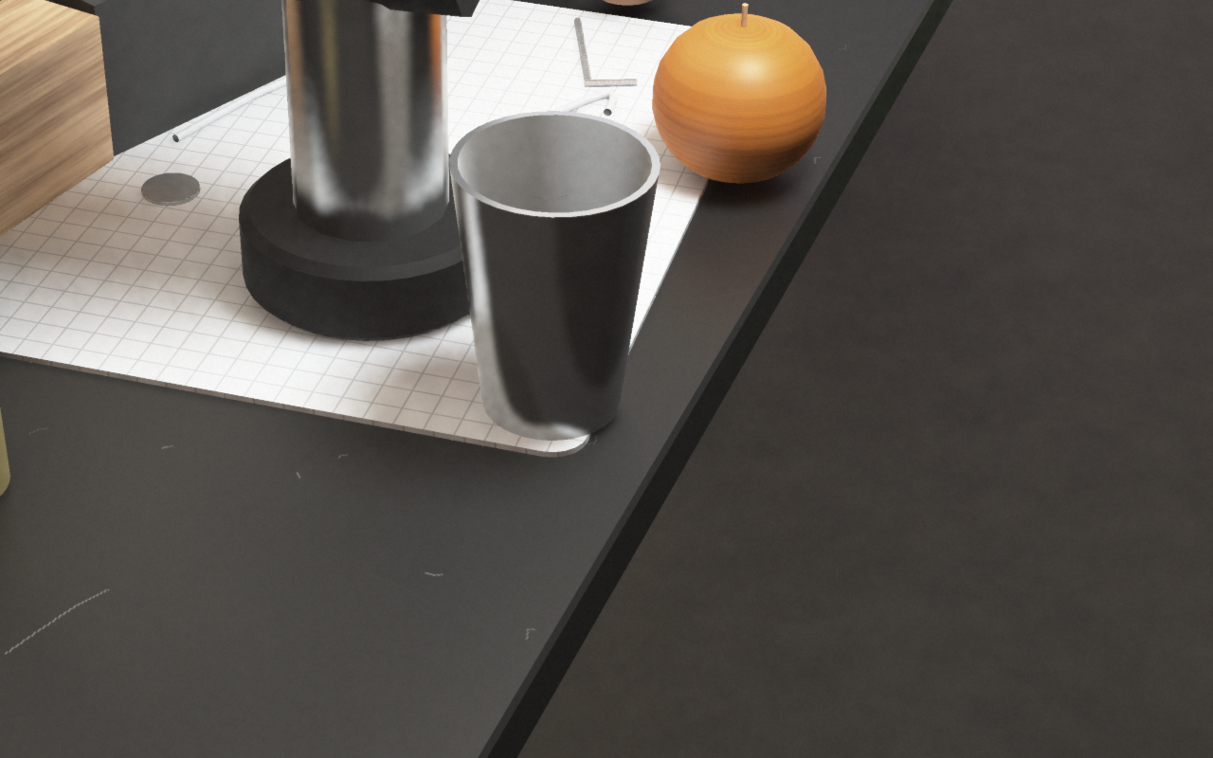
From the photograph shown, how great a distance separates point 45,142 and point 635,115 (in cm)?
27.0

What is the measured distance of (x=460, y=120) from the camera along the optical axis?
111.0 centimetres

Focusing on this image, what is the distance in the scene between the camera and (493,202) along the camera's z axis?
847mm

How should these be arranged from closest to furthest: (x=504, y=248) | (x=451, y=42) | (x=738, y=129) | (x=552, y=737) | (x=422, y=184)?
(x=504, y=248) → (x=422, y=184) → (x=738, y=129) → (x=451, y=42) → (x=552, y=737)

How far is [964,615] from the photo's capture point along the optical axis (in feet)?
6.852

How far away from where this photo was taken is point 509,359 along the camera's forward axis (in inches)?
34.99

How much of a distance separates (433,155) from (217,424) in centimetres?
13.7

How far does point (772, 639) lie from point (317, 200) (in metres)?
1.171

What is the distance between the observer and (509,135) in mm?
898

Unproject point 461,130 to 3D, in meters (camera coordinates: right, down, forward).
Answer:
(-0.067, -0.114, 1.103)

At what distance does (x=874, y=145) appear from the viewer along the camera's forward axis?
275.8cm

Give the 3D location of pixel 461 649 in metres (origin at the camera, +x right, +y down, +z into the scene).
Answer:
(-0.049, 0.092, 0.816)

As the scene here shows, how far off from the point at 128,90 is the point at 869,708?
109.4cm

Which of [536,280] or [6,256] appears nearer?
[536,280]

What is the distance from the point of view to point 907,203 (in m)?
2.655

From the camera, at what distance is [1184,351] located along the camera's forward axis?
2.430m

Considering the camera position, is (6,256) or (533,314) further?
(6,256)
